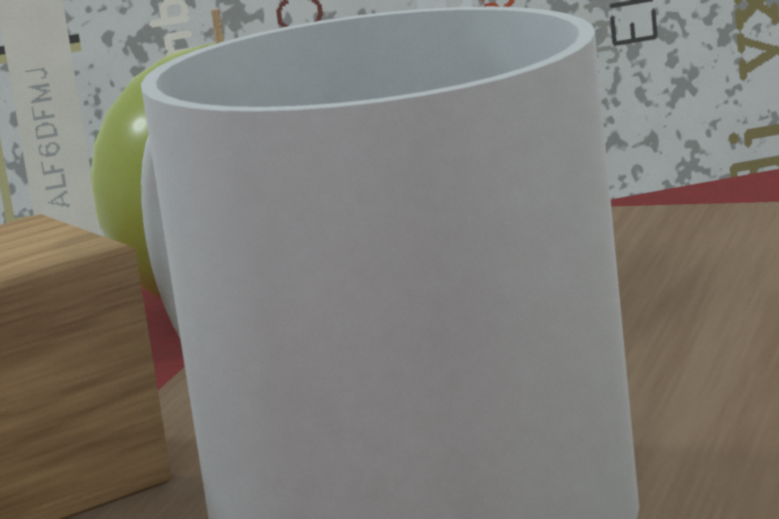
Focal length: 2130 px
1. What's the camera's distance to the mug near (394, 268)? In inches, please.
15.4
2. For this image, is the camera closer to point (32, 213) or not, when compared with point (79, 487)? Reply YES or NO.
NO.
3. What distance separates point (224, 84) from the camera? In inches, please.
18.0
4. From this vantage point, how far off is point (187, 151)? In inches, please.
15.8
5. Distance of point (252, 100) from the lens? In inches, please.
18.2
